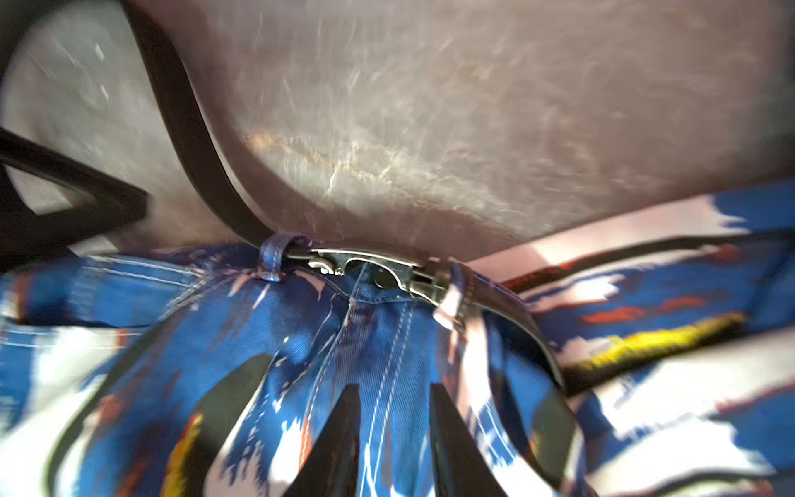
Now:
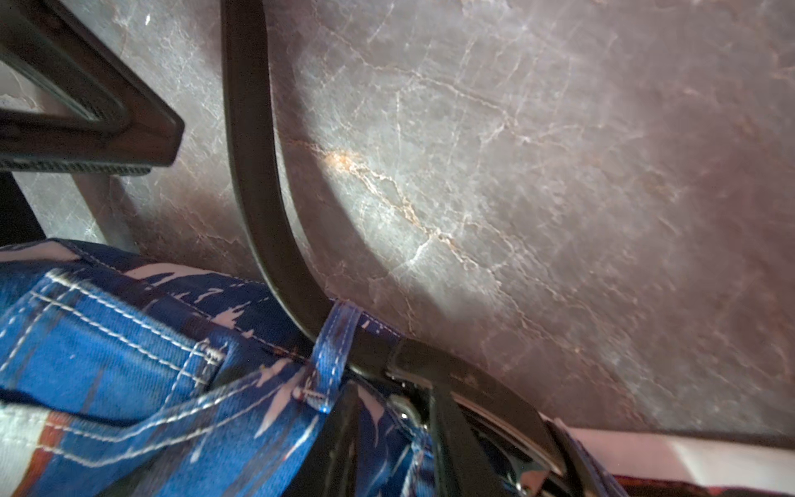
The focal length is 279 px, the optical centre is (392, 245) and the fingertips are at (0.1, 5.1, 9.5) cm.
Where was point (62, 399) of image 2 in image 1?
[118, 317]
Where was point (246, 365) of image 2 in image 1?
[219, 269]
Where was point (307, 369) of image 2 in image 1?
[258, 263]
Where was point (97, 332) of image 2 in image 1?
[129, 277]
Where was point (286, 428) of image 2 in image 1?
[249, 290]
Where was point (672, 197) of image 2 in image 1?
[483, 75]
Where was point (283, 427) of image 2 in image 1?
[246, 290]
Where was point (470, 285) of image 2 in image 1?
[371, 191]
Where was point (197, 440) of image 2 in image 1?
[195, 301]
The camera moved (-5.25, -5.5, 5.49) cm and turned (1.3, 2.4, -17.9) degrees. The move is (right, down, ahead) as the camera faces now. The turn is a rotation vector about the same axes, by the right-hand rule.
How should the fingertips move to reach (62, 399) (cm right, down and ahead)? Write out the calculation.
Same point in image 1: (118, 317)
Lens distortion: small
Without the rotation = (118, 317) rotated by (-1.3, -2.4, 17.9) degrees = (83, 233)
Parallax in y = 233 - 399 = -166 px
Pixels from centre = 233 - 245 = -12 px
Depth = (focal length * move down - pixels from centre * move ahead) / parallax = (279 * (-5.5) - (-12) * 5.49) / (-166) = (-1534.5 - (-65.88)) / (-166) = -1468.62 / (-166) = 8.8 cm
Right of the camera: about -10.4 cm
Down from the camera: about 4.5 cm
Offset = (right, down, depth) - fingertips = (-10.4, 4.5, 8.8) - (0.1, 5.1, 9.5) = (-10.5, -0.6, -0.7) cm
Would the fingertips close on that exact spot? no
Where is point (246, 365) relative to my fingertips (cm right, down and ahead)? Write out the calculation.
Same point in image 1: (219, 269)
Lens distortion: small
Without the rotation = (219, 269) rotated by (-1.3, -2.4, 17.9) degrees = (203, 218)
Parallax in y = 218 - 365 = -147 px
Pixels from centre = 218 - 245 = -27 px
Depth = (focal length * move down - pixels from centre * move ahead) / parallax = (279 * (-5.5) - (-27) * 5.49) / (-147) = (-1534.5 - (-148.23)) / (-147) = -1386.27 / (-147) = 9.4 cm
Right of the camera: about -4.9 cm
Down from the camera: about 3.8 cm
Offset = (right, down, depth) - fingertips = (-4.9, 3.8, 9.4) - (0.1, 5.1, 9.5) = (-5.0, -1.3, -0.1) cm
Would the fingertips close on that exact spot? maybe
